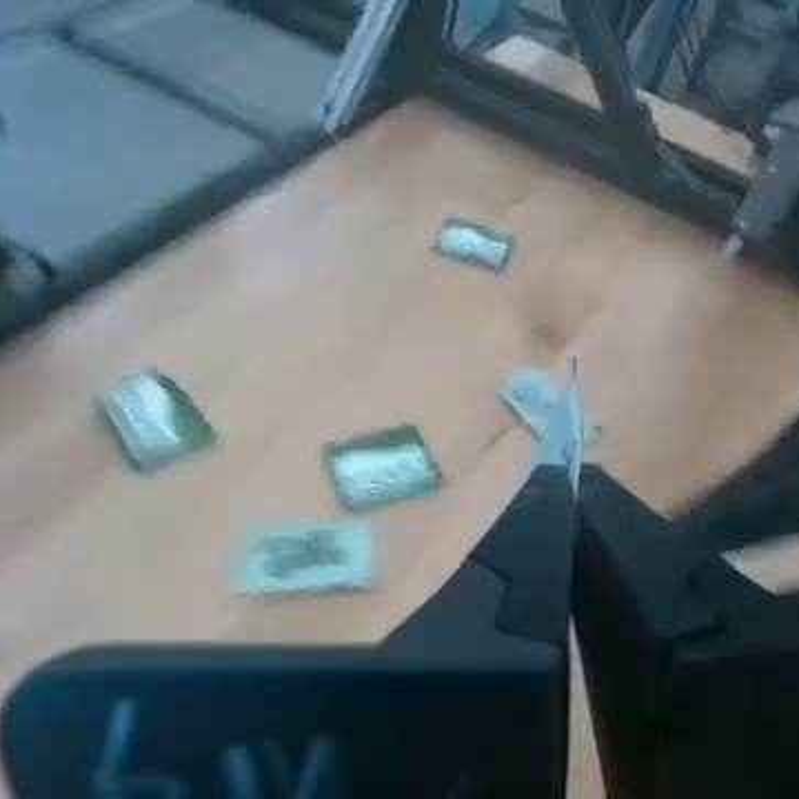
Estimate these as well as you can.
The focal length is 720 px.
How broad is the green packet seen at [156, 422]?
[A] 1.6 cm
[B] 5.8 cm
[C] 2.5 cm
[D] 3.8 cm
D

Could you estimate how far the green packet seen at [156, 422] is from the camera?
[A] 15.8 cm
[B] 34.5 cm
B

